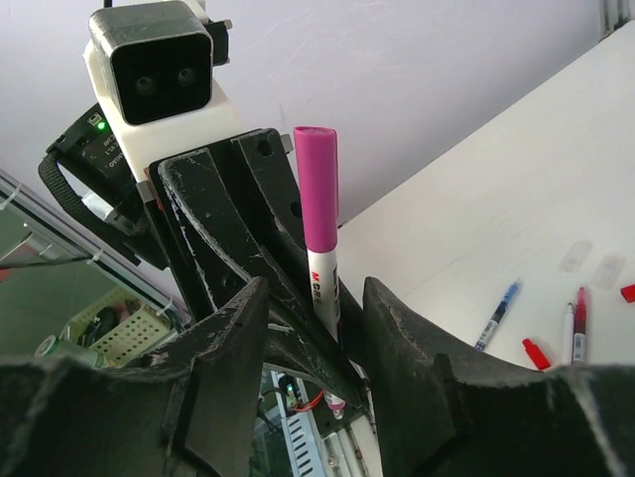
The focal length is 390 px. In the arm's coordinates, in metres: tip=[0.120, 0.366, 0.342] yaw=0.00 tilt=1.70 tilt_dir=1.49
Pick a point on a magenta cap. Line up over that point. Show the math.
Magenta cap: at (316, 143)
Where the gripper would land: (333, 300)
Offset right in the picture ≈ 0.032 m (measured parallel to the ground, though from here the point appears left of the landing spot)
Offset up in the picture ≈ -0.003 m
Picture right, in the arm's axes = (cos(yaw), sin(yaw)) = (cos(0.00), sin(0.00)) = (1.000, 0.000)
Picture up, in the arm's axes = (-sin(yaw), cos(yaw)) = (0.000, 1.000)
Move = offset right * picture right + offset up * picture up = 0.032 * (1.000, 0.000) + (-0.003) * (0.000, 1.000) = (0.032, -0.003) m
New position = tip + move = (0.120, 0.366) + (0.032, -0.003) = (0.152, 0.363) m
Length of the move = sqrt(0.032^2 + (-0.003)^2) = 0.032 m
Lined up before the move (within 0.02 m)? 0.032 >= 0.02, so no
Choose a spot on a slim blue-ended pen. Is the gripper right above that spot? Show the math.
Slim blue-ended pen: at (514, 287)
Where the gripper would land: (333, 300)
Offset right in the picture ≈ 0.076 m
Offset up in the picture ≈ 0.202 m
Picture right, in the arm's axes = (cos(yaw), sin(yaw)) = (cos(0.00), sin(0.00)) = (1.000, 0.000)
Picture up, in the arm's axes = (-sin(yaw), cos(yaw)) = (0.000, 1.000)
Move = offset right * picture right + offset up * picture up = 0.076 * (1.000, 0.000) + 0.202 * (0.000, 1.000) = (0.076, 0.202) m
New position = tip + move = (0.120, 0.366) + (0.076, 0.202) = (0.196, 0.568) m
Length of the move = sqrt(0.076^2 + 0.202^2) = 0.216 m
Lined up (within 0.02 m)? 0.216 >= 0.02, so no
